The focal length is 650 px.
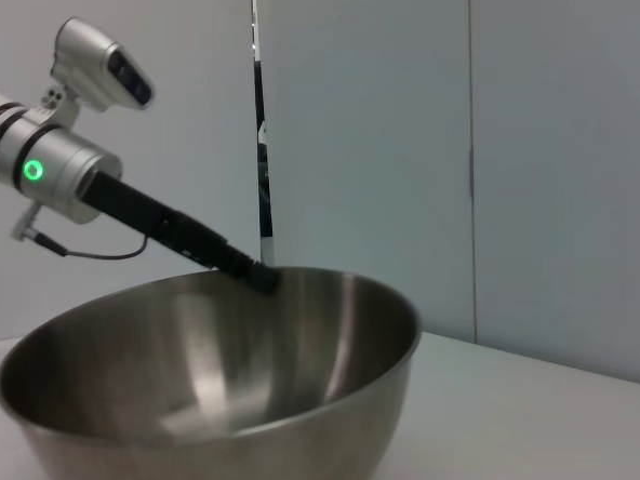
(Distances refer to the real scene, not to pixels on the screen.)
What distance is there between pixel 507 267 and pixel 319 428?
0.43 metres

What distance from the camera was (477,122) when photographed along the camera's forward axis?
0.67 m

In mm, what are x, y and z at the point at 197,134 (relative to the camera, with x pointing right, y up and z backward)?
(-169, 145, -906)

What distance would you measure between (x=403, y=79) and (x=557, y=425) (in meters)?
0.42

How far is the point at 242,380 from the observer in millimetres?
484

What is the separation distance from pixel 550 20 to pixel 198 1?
0.49m

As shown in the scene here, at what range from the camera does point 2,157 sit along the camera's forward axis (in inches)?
17.80

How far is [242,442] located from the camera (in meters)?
0.26

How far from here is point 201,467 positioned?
0.866 ft

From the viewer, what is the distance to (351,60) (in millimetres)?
804

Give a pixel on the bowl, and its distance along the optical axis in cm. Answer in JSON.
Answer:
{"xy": [217, 391], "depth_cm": 47.7}

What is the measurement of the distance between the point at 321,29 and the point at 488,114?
0.29 metres

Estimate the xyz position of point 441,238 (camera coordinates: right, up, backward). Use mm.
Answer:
(136, 2, -731)

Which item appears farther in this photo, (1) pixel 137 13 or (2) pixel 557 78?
(1) pixel 137 13

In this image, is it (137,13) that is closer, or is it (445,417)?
(445,417)

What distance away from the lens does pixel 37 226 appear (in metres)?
0.79

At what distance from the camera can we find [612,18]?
1.775 feet
